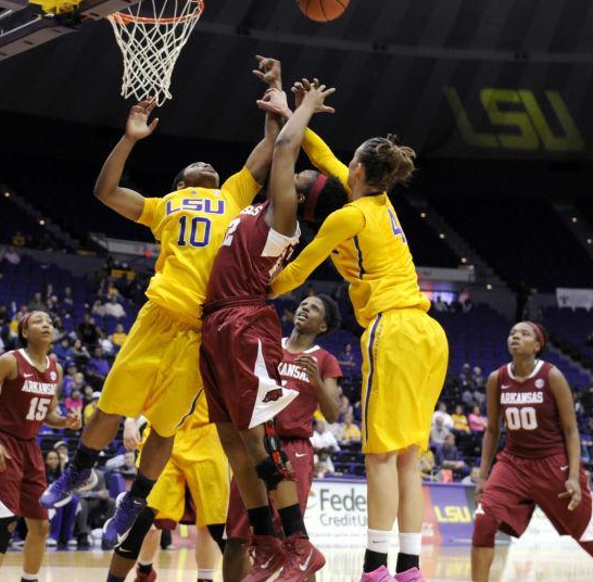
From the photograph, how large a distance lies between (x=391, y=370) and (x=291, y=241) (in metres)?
0.82

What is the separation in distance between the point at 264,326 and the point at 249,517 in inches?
38.1

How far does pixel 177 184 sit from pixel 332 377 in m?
1.47

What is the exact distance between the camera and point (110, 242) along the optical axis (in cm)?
2784

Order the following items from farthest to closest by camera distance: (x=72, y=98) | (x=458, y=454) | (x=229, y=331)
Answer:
(x=72, y=98) > (x=458, y=454) > (x=229, y=331)

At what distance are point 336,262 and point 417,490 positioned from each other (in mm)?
1260

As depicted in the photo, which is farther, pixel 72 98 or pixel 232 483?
pixel 72 98

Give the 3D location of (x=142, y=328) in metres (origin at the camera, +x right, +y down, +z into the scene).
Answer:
(-0.81, 0.20, 5.59)

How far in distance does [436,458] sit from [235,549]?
41.1ft

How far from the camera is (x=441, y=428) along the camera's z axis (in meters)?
18.2

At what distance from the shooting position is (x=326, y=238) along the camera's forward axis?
5128 mm

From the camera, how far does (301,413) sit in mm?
6410

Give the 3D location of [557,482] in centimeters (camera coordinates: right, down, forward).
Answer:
(161, 118, 658)

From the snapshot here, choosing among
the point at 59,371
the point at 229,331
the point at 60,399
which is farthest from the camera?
the point at 60,399

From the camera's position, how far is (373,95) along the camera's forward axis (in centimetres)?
2662

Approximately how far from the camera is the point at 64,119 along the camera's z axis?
2594 centimetres

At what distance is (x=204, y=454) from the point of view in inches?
280

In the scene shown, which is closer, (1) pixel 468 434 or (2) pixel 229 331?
(2) pixel 229 331

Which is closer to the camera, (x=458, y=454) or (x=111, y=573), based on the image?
(x=111, y=573)

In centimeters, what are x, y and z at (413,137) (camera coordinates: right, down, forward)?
(309, -407, 2814)

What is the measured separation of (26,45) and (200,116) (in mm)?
19728

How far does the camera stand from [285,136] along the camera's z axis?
5.17 meters

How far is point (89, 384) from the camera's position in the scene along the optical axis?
17043 millimetres
